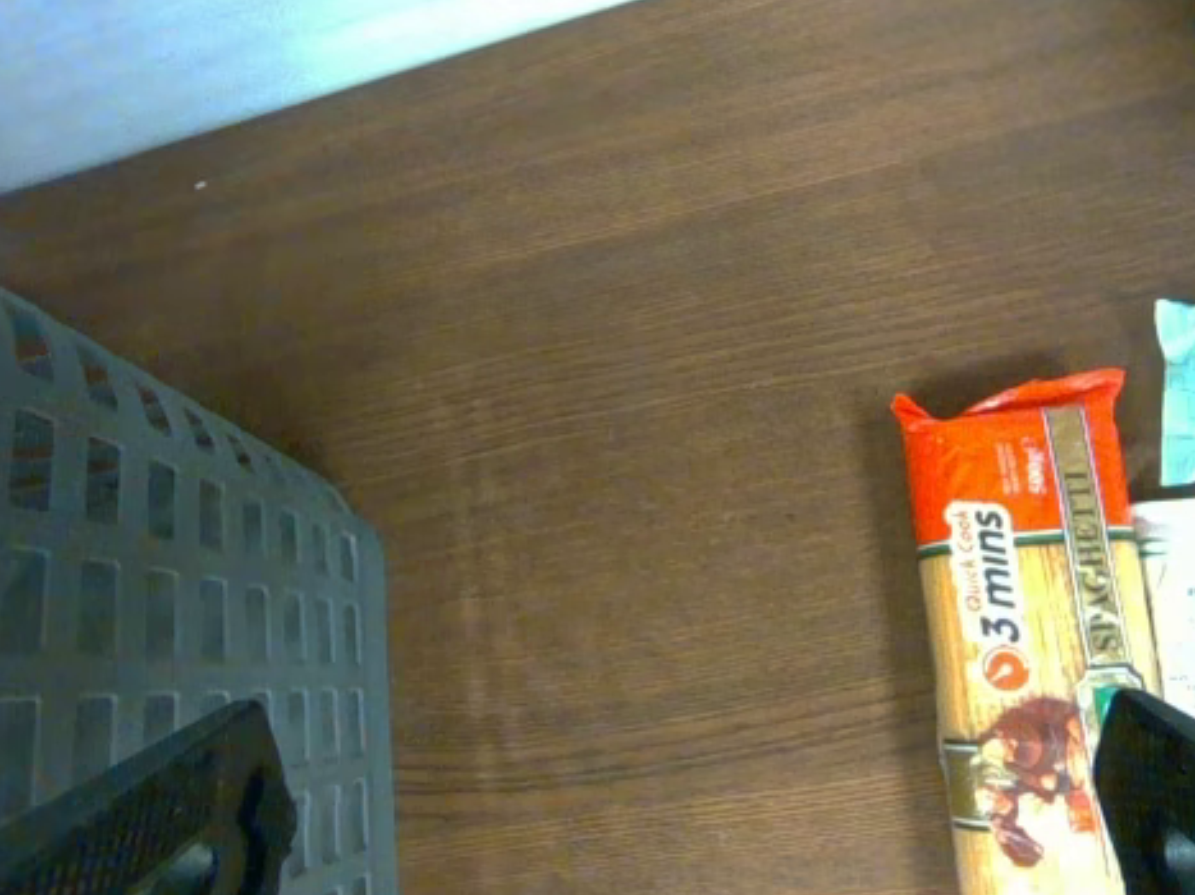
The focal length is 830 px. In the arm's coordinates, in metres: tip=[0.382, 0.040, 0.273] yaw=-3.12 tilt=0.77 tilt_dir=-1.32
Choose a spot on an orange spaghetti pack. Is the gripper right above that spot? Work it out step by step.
Orange spaghetti pack: pixel (1029, 558)
Where the gripper would land: (831, 708)
Offset right in the image ≈ 0.081 m
Offset up in the image ≈ 0.056 m
Image right, in the arm's axes = (cos(yaw), sin(yaw)) = (cos(-3.12), sin(-3.12)) = (-1.000, -0.022)
Image up, in the arm's axes = (-sin(yaw), cos(yaw)) = (0.022, -1.000)
Move = offset right * image right + offset up * image up = 0.081 * (-1.000, -0.022) + 0.056 * (0.022, -1.000) = (-0.080, -0.058) m
Goal = tip + move = (0.382, 0.040) + (-0.080, -0.058) = (0.302, -0.018) m
Distance to move = sqrt((-0.080)^2 + (-0.058)^2) = 0.099 m
Lined up (within 0.02 m)? 0.099 >= 0.02, so no
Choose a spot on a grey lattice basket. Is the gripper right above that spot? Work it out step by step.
Grey lattice basket: pixel (131, 571)
Where the gripper would land: (831, 708)
Offset right in the image ≈ -0.182 m
Offset up in the image ≈ 0.037 m
Image right, in the arm's axes = (cos(yaw), sin(yaw)) = (cos(-3.12), sin(-3.12)) = (-1.000, -0.022)
Image up, in the arm's axes = (-sin(yaw), cos(yaw)) = (0.022, -1.000)
Move = offset right * image right + offset up * image up = -0.182 * (-1.000, -0.022) + 0.037 * (0.022, -1.000) = (0.183, -0.033) m
Goal = tip + move = (0.382, 0.040) + (0.183, -0.033) = (0.565, 0.007) m
Distance to move = sqrt(0.183^2 + (-0.033)^2) = 0.186 m
Lined up (within 0.02 m)? 0.186 >= 0.02, so no
